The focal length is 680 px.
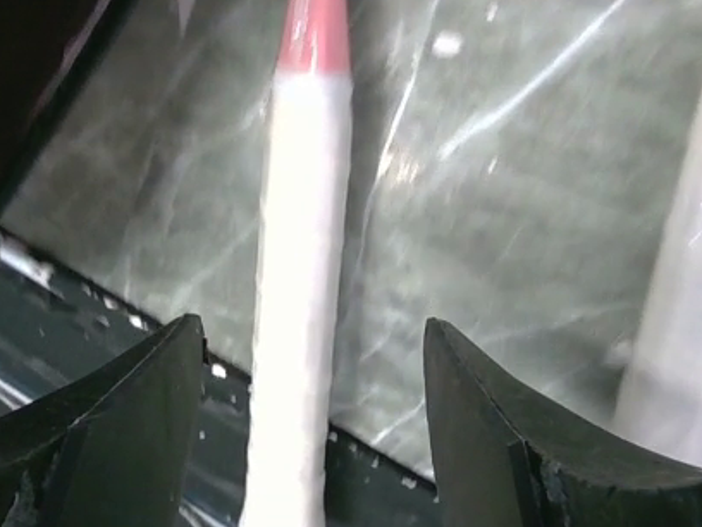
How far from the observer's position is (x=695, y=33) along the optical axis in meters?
0.178

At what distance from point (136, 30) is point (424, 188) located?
0.373 ft

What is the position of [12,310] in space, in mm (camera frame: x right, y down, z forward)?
(-142, 20, 280)

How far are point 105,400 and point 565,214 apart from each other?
148mm

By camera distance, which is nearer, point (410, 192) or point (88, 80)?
point (410, 192)

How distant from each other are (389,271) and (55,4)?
0.124 meters

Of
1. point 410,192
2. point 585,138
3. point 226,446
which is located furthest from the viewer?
point 226,446

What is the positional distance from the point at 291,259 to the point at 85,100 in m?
0.106

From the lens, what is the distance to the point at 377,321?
0.750 ft

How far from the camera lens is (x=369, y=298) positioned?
8.96 inches

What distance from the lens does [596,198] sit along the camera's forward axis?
0.196 m

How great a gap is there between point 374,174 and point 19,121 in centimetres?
10.5

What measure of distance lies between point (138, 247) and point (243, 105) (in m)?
0.070

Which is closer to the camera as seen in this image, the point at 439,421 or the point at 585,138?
the point at 439,421

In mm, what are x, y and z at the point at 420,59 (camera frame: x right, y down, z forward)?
(21, -61, 202)

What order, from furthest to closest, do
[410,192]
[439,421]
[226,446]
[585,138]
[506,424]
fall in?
[226,446] > [410,192] > [585,138] > [439,421] > [506,424]

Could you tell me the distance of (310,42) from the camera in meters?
0.184

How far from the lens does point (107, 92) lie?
239mm

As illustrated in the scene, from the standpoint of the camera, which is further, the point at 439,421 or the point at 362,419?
the point at 362,419

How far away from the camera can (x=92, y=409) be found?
0.091 metres

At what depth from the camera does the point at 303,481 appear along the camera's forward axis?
22.9 centimetres

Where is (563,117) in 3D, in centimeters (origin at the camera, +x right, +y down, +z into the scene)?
(6.1, -4.2, 19.3)

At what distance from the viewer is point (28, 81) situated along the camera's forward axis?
176mm
